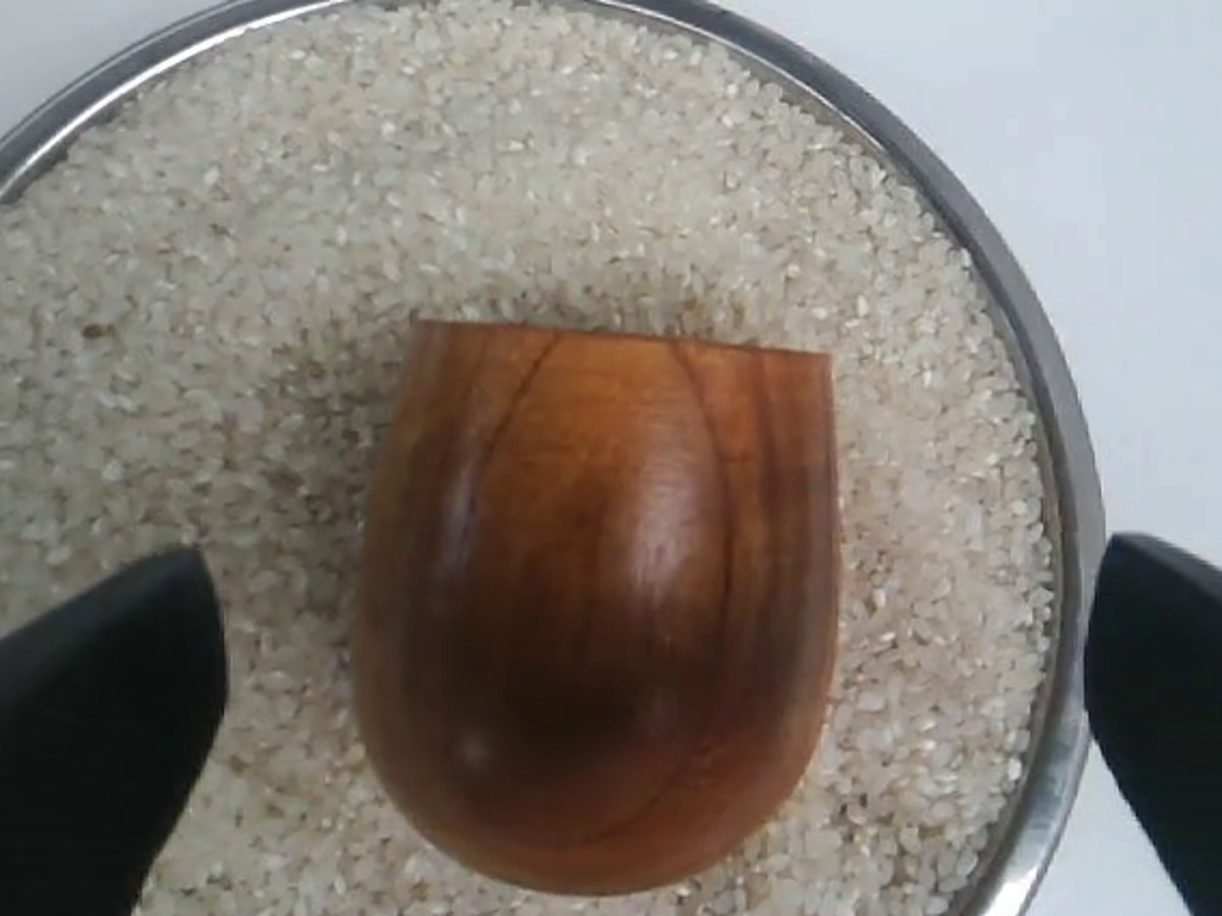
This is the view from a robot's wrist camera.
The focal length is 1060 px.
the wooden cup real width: 7 centimetres
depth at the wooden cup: 13 centimetres
